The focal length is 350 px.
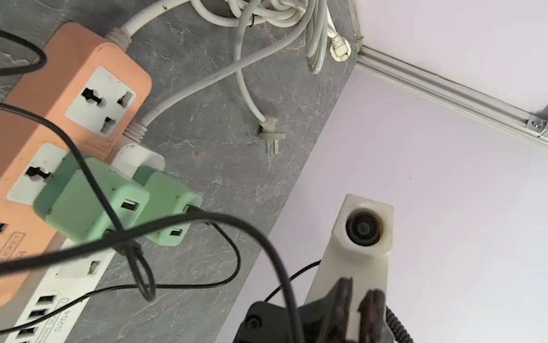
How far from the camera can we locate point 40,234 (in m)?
0.24

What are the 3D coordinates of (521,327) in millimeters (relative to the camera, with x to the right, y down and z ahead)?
(444, 262, 570)

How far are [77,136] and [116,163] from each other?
0.115ft

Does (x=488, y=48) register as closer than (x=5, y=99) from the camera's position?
No

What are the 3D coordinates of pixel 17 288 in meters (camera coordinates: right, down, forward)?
(-0.152, 0.066, 0.247)

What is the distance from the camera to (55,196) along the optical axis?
228 millimetres

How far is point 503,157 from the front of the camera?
624mm

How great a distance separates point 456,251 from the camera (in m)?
0.62

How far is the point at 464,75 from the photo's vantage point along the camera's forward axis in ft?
2.02

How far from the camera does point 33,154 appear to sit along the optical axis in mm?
218

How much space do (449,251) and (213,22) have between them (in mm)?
561

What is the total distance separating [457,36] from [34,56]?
1.817 ft

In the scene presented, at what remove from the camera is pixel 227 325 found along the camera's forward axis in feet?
2.40

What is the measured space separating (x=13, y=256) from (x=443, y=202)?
634 millimetres

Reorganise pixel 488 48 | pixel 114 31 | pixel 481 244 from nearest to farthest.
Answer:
pixel 114 31 < pixel 488 48 < pixel 481 244

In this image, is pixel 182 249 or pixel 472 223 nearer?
pixel 182 249

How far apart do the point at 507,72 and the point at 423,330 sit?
460mm

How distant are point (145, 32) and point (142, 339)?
34.2cm

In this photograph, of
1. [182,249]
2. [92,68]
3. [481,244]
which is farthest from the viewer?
[481,244]

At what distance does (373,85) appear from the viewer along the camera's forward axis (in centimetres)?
72.7

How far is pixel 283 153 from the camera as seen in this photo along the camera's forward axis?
579mm

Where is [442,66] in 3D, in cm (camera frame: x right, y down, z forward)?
(32.7, -19.0, 63.5)

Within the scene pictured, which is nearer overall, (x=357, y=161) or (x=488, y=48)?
(x=488, y=48)
